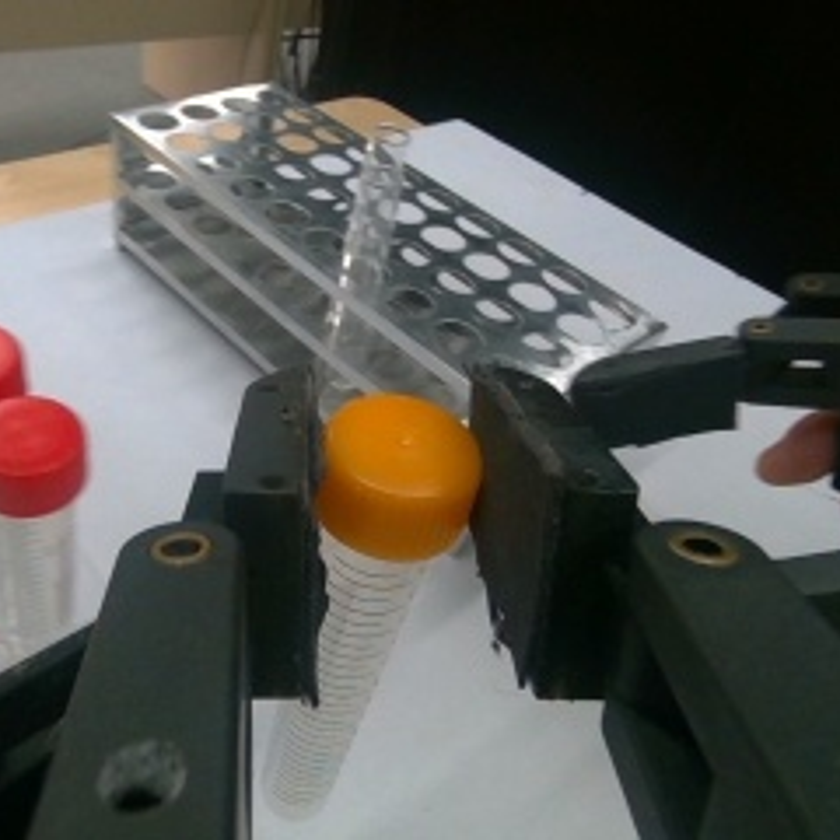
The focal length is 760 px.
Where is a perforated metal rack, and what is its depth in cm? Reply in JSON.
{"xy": [239, 166], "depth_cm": 33.5}
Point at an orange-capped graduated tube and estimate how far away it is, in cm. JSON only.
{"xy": [400, 481], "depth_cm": 9.3}
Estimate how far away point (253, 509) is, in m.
0.076
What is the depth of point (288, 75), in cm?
188.6
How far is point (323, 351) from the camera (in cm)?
30.2
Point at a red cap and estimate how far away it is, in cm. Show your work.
Position in the image: (29, 442)
Edge pixels: (26, 397), (26, 516)
Span in pixels = 516 - 397 = 119 px
Actual span ~ 2.2 cm
Depth = focal length * actual span / span in pixels = 760 * 2.2 / 119 = 14.1 cm
